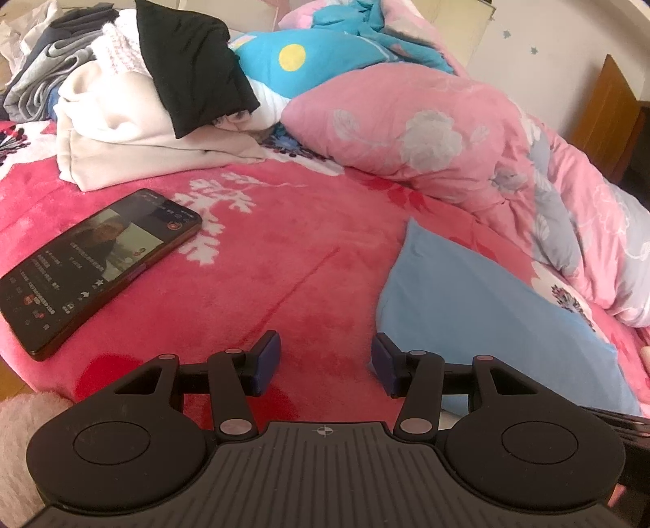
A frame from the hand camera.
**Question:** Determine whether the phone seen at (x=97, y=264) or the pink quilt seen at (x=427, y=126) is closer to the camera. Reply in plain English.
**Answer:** Of the pink quilt seen at (x=427, y=126) and the phone seen at (x=97, y=264), the one nearer the lens is the phone.

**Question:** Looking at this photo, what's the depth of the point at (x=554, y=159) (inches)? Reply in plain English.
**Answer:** In this image, the depth of the point at (x=554, y=159) is roughly 18.7 in.

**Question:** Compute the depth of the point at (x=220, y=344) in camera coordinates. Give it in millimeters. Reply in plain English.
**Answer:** Looking through the camera, the point at (x=220, y=344) is about 148 mm away.

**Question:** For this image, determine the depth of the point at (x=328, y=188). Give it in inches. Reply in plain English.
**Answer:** The range from the camera to the point at (x=328, y=188) is 15.3 in.

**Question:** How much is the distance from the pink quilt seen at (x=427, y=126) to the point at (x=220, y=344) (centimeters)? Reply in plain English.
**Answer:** From the pink quilt seen at (x=427, y=126) to the point at (x=220, y=344) it is 40.6 cm.

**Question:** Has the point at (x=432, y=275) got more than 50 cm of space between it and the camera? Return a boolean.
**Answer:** false

